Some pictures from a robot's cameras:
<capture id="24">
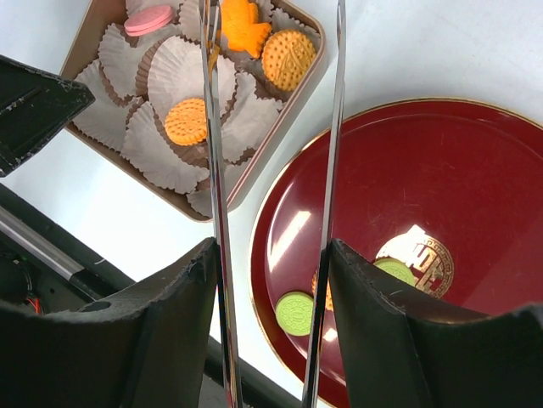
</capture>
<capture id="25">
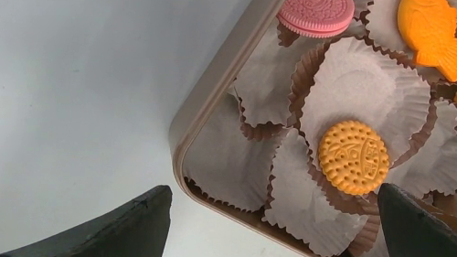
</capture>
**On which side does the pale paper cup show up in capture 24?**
left

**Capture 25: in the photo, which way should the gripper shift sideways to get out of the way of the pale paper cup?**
left

